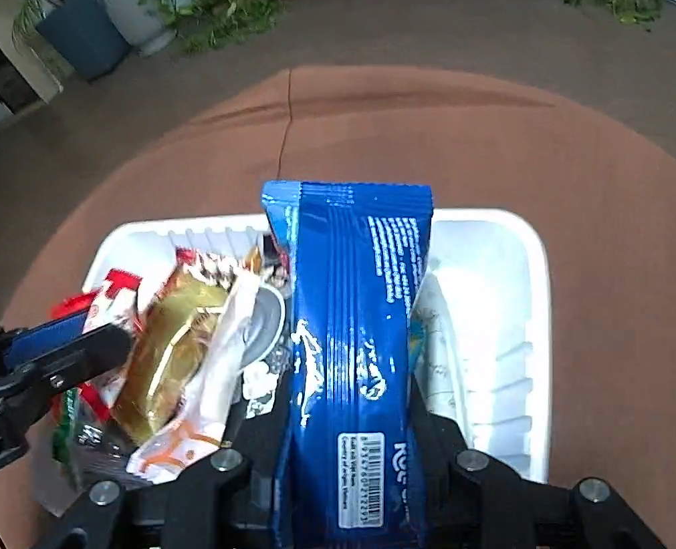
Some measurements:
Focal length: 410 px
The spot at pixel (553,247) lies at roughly 20.6cm from the camera.
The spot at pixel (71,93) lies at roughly 206.3cm from the camera.
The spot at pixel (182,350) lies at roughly 18.3cm from the camera.
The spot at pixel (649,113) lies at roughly 76.7cm from the camera.
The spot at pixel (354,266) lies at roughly 10.8cm from the camera.
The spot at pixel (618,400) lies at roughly 15.7cm from the camera.
